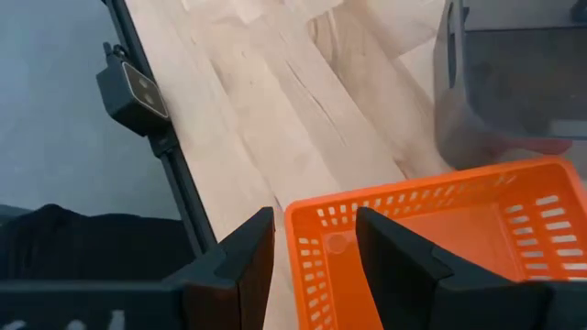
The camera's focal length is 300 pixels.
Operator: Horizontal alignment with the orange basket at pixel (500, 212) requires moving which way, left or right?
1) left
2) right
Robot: 2
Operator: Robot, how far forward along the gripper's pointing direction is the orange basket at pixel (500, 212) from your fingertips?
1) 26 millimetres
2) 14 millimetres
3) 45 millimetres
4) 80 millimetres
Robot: 4
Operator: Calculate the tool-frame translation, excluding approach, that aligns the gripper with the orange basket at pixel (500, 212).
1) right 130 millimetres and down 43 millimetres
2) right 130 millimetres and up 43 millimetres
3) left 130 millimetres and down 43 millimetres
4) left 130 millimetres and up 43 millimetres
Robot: 1
